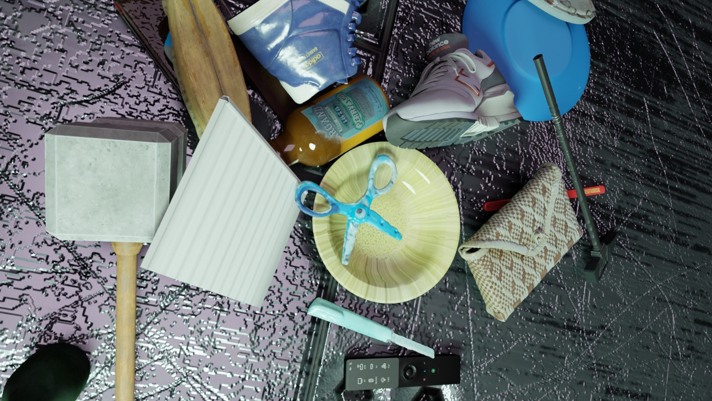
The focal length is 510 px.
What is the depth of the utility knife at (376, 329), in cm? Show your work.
Edges: (310, 304), (433, 350)
True span across the line of sight ≈ 15.2 cm
Span in the image = sqrt((433 - 310)^2 + (350 - 304)^2) = 131 px
Distance from the camera = focal length * true span / span in the image = 510 * 15.2 / 131 = 59.2 cm
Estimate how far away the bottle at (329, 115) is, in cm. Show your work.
Edges: (279, 154), (385, 92)
True span across the line of sight ≈ 13.6 cm
Span in the image = sqrt((385 - 279)^2 + (154 - 92)^2) = 123 px
Distance from the camera = focal length * true span / span in the image = 510 * 13.6 / 123 = 56.4 cm
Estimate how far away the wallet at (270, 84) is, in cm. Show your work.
Edges: (231, 34), (296, 108)
True span across the line of sight ≈ 11.1 cm
Span in the image = sqrt((296 - 231)^2 + (108 - 34)^2) = 98 px
Distance from the camera = focal length * true span / span in the image = 510 * 11.1 / 98 = 57.8 cm
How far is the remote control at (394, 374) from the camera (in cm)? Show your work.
Edges: (343, 375), (460, 370)
True span across the line of sight ≈ 13.8 cm
Span in the image = sqrt((460 - 343)^2 + (375 - 370)^2) = 117 px
Distance from the camera = focal length * true span / span in the image = 510 * 13.8 / 117 = 60.2 cm
